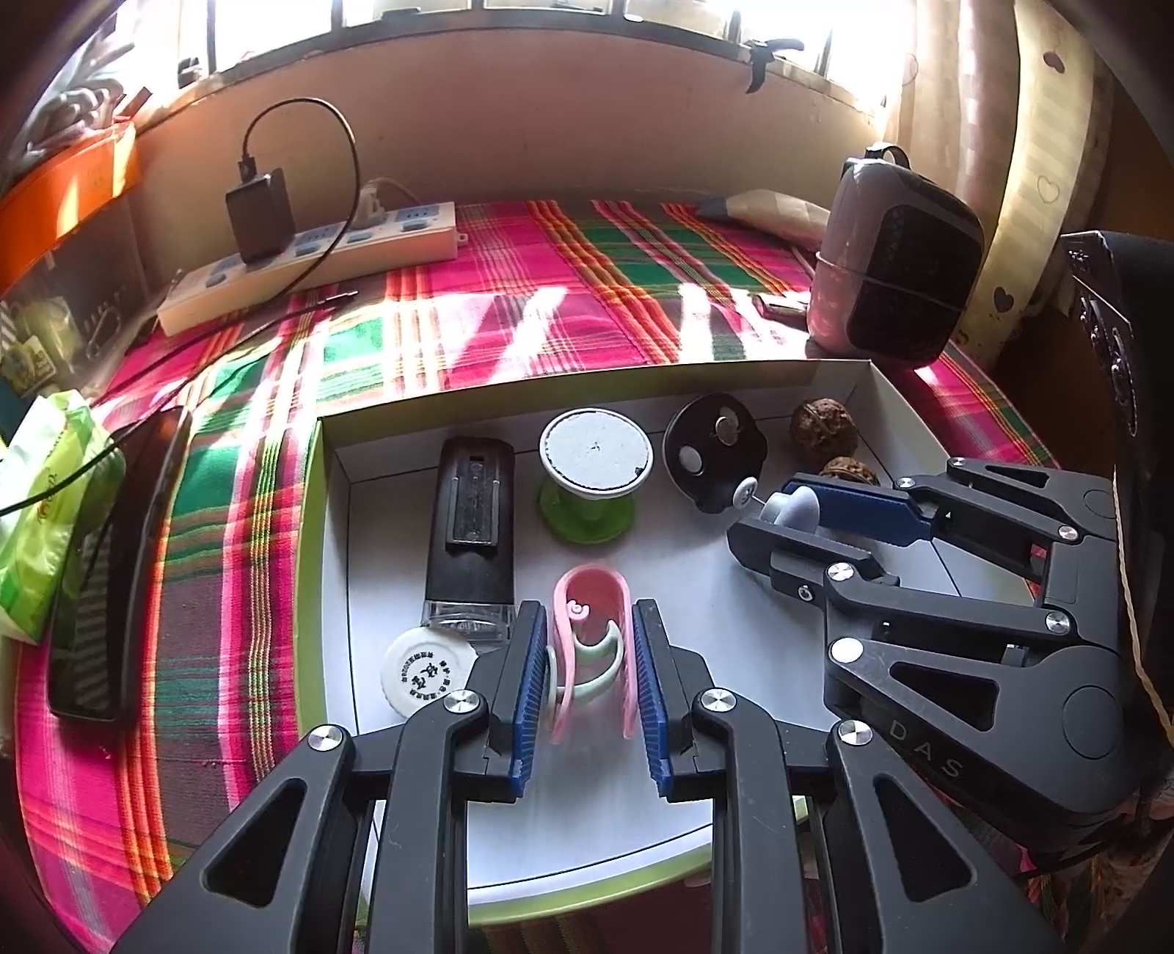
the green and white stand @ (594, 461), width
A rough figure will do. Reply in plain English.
The real-world width of the green and white stand @ (594, 461) is close to 28 millimetres.
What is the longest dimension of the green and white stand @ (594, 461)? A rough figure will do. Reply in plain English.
The actual length of the green and white stand @ (594, 461) is close to 44 millimetres.
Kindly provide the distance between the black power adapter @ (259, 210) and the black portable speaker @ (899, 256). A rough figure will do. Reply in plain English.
The Euclidean distance from the black power adapter @ (259, 210) to the black portable speaker @ (899, 256) measures 410 millimetres.
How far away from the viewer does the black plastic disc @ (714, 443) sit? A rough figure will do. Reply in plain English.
Relative to the camera, the black plastic disc @ (714, 443) sits at a depth of 152 millimetres.
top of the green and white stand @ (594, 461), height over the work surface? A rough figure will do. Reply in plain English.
The top of the green and white stand @ (594, 461) is 33 millimetres above the work surface.
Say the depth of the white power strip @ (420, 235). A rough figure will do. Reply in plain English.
The camera sees the white power strip @ (420, 235) at a depth of 255 millimetres.
